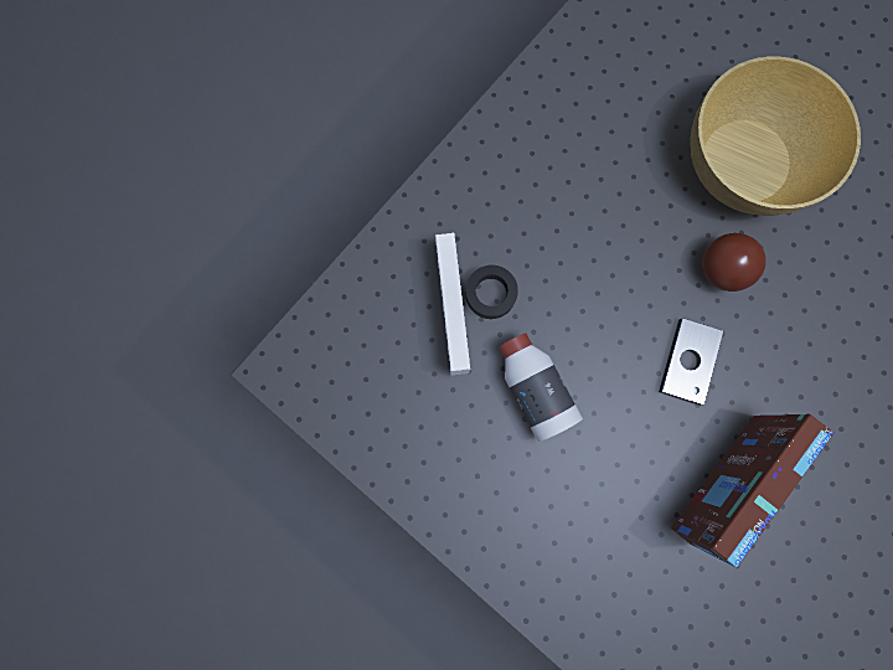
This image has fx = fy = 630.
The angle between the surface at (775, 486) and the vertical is 90°.
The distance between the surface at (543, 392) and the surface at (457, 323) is 0.10 metres.
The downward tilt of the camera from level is 82°.
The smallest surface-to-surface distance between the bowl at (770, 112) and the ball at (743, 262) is 0.02 metres.
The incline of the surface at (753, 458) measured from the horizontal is 90°.
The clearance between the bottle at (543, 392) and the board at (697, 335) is 0.09 metres.
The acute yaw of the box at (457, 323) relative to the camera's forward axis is 3°.
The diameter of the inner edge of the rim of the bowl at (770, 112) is 0.14 metres.
